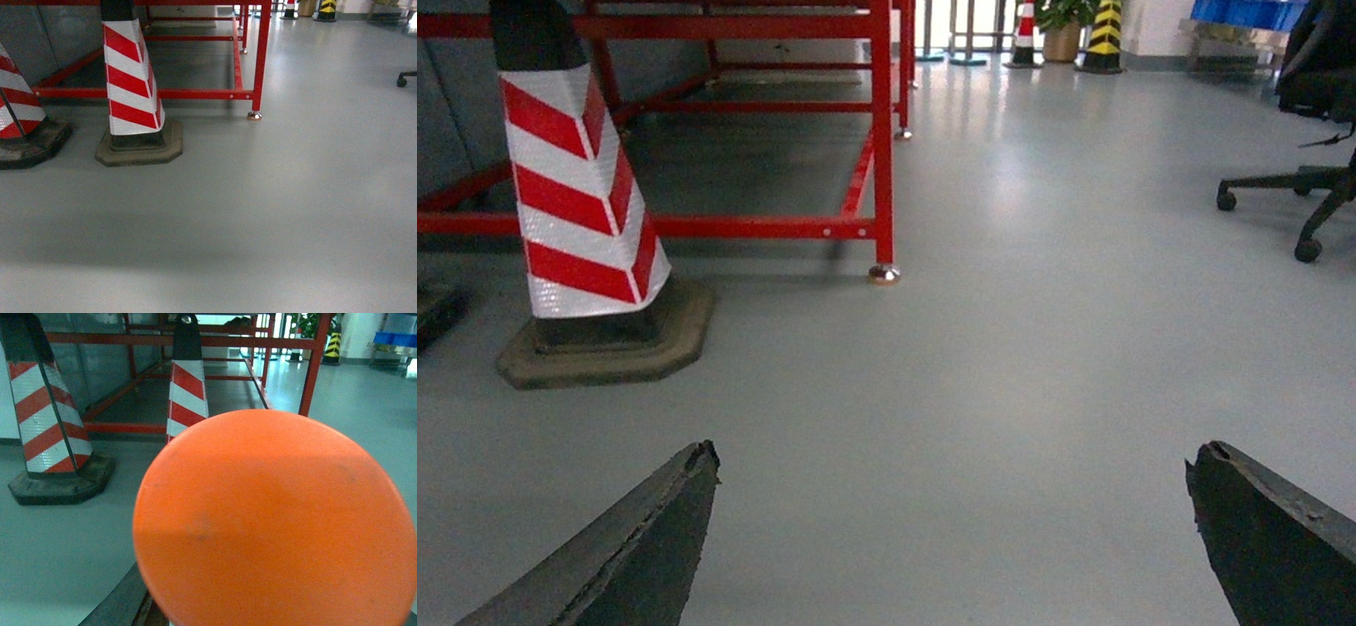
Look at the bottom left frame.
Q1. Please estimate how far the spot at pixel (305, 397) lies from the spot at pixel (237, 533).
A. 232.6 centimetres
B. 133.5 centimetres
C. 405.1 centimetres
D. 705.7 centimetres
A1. B

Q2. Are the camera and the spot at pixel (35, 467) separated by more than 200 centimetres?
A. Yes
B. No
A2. B

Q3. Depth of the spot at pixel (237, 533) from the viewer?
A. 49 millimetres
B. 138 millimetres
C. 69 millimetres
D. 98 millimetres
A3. C

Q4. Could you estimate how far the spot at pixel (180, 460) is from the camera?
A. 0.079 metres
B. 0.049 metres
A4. A

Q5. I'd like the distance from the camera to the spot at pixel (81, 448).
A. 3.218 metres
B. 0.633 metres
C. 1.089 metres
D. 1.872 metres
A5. C

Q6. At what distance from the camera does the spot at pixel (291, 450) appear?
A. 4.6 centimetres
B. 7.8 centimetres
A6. B

